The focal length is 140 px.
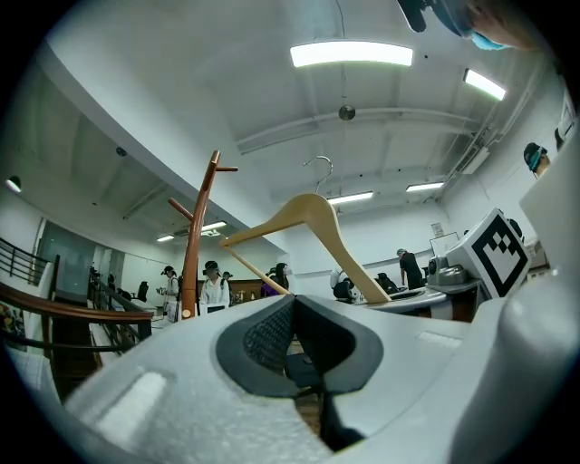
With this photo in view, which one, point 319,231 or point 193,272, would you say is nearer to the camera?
point 319,231

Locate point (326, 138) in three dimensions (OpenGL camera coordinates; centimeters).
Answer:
(63.8, 161.6, -210.8)

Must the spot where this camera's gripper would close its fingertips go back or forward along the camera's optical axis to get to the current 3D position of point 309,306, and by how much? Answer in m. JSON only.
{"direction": "back", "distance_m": 0.025}

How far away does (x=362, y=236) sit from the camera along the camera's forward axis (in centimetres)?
361.9

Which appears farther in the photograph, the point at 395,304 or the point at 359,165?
the point at 359,165

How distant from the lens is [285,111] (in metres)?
1.708

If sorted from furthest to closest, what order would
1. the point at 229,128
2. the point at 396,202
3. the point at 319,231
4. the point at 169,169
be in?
the point at 396,202, the point at 229,128, the point at 169,169, the point at 319,231

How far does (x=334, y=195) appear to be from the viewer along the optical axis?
3417 millimetres

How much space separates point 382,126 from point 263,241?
3.178 metres

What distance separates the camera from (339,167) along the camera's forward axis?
2.744 m

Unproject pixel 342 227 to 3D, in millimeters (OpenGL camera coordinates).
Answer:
(1498, 53, -3824)

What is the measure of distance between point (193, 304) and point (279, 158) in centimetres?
272.5

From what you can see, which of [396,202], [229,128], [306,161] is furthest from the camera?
[396,202]

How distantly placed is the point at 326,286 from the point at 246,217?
281.0 cm

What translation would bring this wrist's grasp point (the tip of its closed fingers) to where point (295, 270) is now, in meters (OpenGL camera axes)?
(0.148, -1.117, -3.711)

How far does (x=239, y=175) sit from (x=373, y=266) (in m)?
3.902

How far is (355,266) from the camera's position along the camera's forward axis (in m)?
0.146

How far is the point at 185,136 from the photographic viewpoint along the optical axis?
3.458 feet

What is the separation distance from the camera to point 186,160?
1.078 metres

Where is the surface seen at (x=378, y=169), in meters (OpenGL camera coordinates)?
(2.085, 1.423, -2.772)

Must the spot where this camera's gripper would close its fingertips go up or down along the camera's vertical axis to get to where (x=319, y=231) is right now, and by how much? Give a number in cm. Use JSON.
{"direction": "up", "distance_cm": 5.1}

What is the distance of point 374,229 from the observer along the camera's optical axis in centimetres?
357.1

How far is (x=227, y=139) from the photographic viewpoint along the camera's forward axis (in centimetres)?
178.5

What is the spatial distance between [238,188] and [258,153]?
87.3 centimetres

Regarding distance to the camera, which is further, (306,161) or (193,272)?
(306,161)

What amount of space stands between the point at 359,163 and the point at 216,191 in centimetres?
282.2

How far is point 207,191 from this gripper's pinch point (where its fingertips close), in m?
0.407
